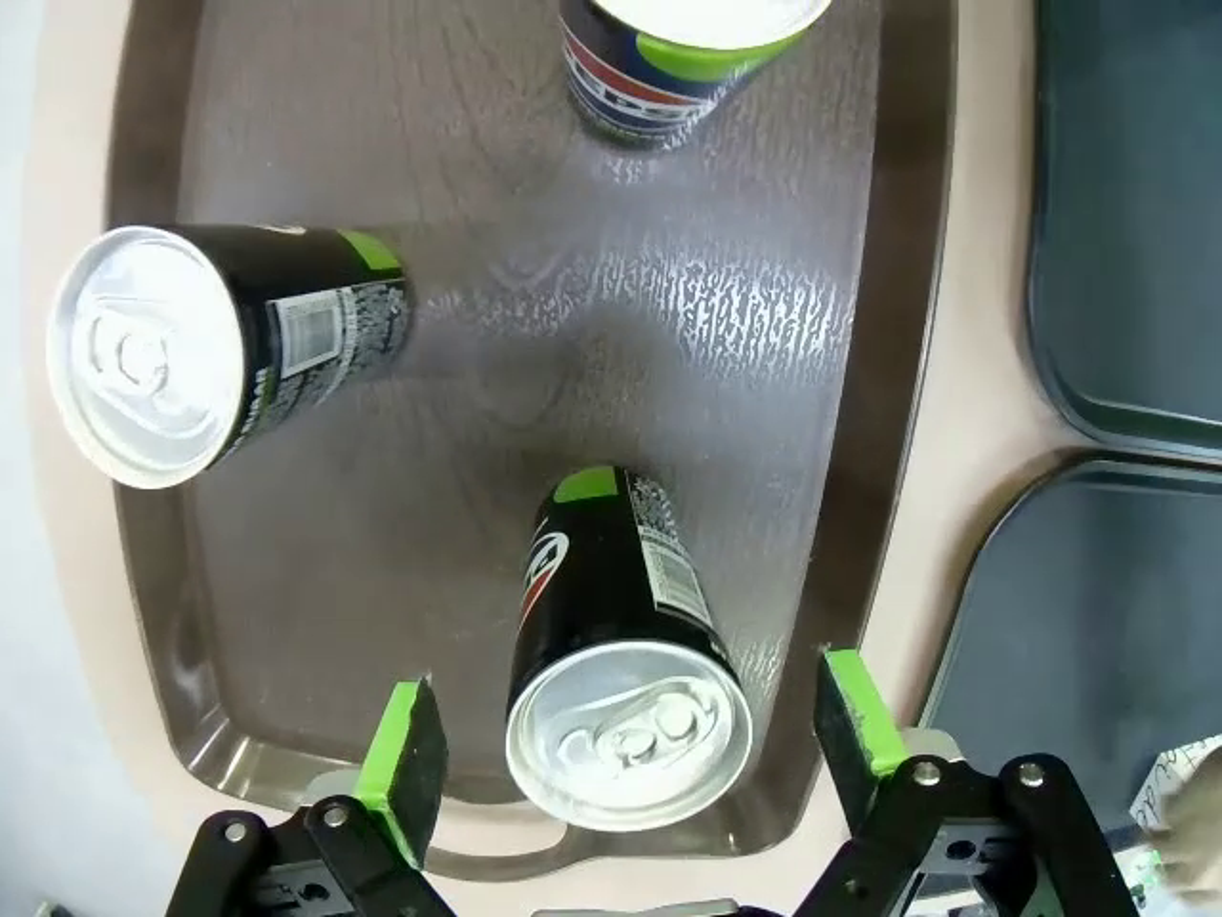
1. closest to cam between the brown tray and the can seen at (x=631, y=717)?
the can
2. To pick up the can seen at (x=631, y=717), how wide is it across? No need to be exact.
5cm
